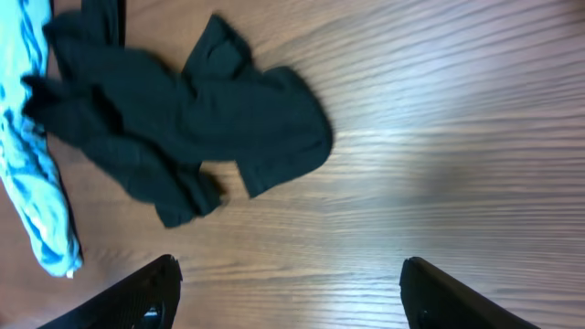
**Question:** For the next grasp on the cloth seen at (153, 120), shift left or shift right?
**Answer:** Left

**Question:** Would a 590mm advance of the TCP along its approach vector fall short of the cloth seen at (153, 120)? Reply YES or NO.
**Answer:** NO

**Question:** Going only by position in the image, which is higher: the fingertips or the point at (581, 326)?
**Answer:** The fingertips

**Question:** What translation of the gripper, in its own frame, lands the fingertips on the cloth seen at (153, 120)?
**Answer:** Left by 193mm, down by 45mm, forward by 327mm

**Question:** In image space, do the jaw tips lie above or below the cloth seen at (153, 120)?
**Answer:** Below

